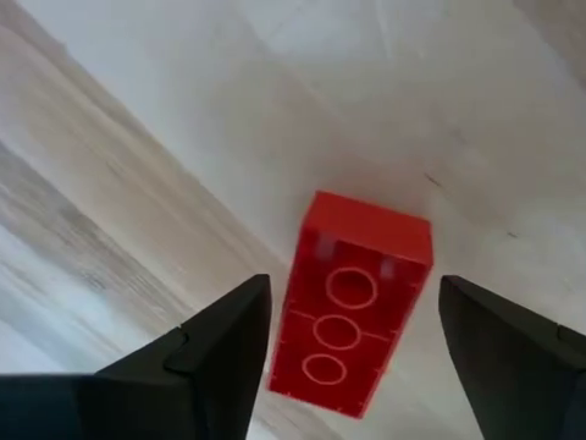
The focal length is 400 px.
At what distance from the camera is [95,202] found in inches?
5.38

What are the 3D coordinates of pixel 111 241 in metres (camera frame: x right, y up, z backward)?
(-0.063, -0.008, -0.144)

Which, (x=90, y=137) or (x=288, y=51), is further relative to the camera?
(x=90, y=137)

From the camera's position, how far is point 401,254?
8.6cm

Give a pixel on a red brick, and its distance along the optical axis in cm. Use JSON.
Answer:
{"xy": [349, 304], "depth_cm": 9.3}

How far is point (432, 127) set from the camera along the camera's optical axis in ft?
0.316

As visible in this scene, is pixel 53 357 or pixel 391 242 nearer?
pixel 391 242

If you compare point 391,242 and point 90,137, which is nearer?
point 391,242

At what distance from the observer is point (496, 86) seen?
0.088 m

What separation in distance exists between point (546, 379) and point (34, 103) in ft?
0.481

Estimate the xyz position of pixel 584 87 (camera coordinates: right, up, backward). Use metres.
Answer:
(0.065, 0.030, -0.083)

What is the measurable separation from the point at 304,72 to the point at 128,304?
114 mm

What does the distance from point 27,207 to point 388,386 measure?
0.145 meters

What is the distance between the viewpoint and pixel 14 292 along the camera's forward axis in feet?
0.567

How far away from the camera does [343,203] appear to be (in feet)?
0.348

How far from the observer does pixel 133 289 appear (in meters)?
0.153

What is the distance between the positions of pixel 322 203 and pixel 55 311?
0.134 m

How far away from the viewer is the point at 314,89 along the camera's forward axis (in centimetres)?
10.0
